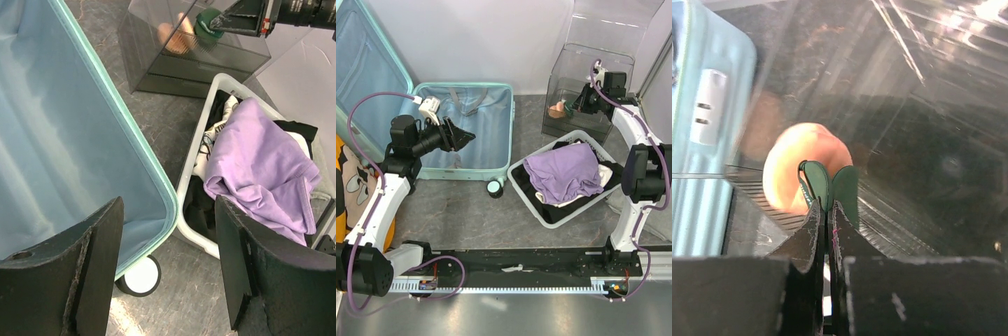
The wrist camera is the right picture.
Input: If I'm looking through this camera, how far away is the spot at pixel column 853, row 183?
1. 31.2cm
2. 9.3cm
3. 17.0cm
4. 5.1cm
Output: 3.
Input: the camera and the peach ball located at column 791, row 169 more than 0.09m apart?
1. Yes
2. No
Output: 1.
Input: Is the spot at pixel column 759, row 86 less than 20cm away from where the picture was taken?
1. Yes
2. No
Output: 2.
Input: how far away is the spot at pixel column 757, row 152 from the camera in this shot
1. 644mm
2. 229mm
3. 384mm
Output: 3.
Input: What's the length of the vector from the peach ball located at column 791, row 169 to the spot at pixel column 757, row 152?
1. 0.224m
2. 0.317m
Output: 1.
